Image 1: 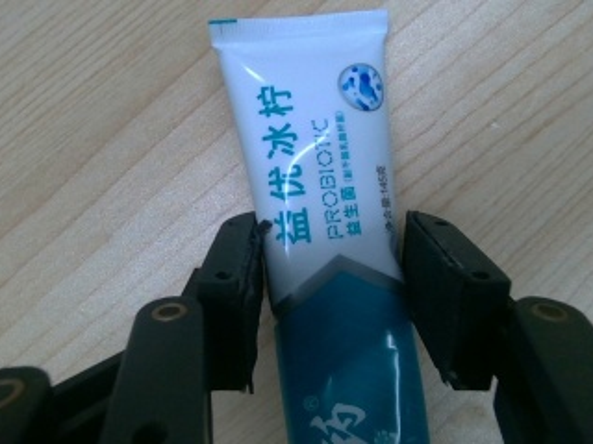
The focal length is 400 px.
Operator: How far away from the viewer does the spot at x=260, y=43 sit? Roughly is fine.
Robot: The spot at x=260, y=43 sits about 3 inches away.
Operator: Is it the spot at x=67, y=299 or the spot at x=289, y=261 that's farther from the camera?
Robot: The more distant is the spot at x=67, y=299.
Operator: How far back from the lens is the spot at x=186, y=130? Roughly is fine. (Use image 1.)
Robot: The depth is 5 inches.
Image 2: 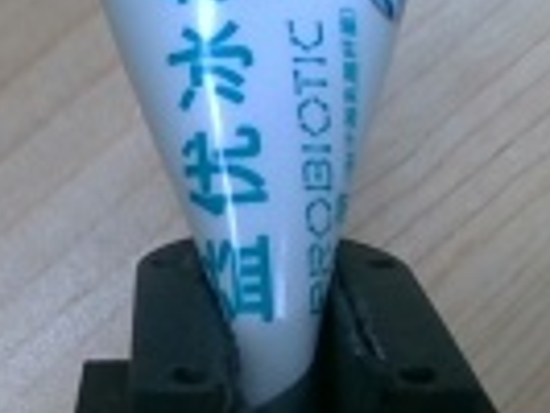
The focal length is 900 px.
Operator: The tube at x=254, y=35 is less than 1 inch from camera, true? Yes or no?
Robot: No
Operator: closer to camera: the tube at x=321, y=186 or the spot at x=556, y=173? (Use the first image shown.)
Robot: It's the tube at x=321, y=186.
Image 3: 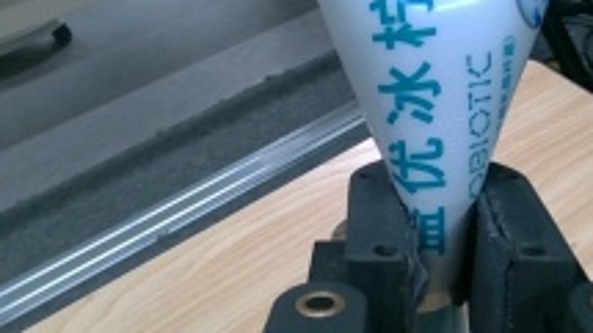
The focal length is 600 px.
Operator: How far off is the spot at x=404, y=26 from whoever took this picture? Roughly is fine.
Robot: It's roughly 3 inches from the lens.
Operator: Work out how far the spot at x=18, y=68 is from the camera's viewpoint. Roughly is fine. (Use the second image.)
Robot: Its depth is about 6 inches.
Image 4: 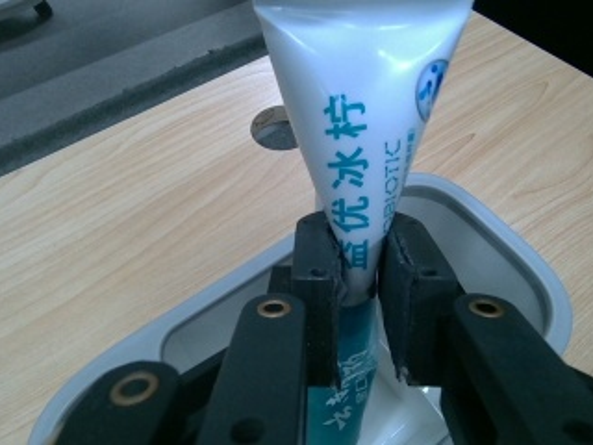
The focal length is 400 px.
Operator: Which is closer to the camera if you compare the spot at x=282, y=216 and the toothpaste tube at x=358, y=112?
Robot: Should be the toothpaste tube at x=358, y=112.
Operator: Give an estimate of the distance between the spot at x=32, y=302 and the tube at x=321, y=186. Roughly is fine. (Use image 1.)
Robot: It comes to 4 inches.
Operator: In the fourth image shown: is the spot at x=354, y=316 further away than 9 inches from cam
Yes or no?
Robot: No
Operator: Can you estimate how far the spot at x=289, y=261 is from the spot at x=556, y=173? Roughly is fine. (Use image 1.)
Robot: Best guess: 3 inches.
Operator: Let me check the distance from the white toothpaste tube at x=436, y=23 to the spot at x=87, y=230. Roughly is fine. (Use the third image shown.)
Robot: roughly 53 inches
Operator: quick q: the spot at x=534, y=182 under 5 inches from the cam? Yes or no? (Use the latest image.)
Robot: No
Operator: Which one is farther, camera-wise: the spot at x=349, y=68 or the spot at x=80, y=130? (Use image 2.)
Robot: The spot at x=80, y=130 is the farther one.
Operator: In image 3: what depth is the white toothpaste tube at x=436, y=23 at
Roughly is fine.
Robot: Maybe 3 inches.
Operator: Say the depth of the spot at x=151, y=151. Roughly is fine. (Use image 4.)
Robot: 12 inches or so.
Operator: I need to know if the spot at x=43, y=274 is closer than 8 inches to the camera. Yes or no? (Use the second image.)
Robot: Yes
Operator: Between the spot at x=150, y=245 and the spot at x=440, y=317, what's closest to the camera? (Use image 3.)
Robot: The spot at x=440, y=317 is closer.
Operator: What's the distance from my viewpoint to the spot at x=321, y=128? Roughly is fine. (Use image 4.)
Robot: 3 inches, roughly.
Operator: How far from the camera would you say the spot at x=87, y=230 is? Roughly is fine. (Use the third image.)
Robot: 53 inches or so.
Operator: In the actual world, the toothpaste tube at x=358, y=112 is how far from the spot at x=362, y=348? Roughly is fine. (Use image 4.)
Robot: Approximately 2 inches.
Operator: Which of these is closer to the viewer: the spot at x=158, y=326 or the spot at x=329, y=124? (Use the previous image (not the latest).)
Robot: The spot at x=158, y=326 is closer to the camera.
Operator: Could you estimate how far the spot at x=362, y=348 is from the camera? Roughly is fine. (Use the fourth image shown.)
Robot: Roughly 4 inches.
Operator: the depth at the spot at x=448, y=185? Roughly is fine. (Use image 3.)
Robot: Estimated at 3 inches.
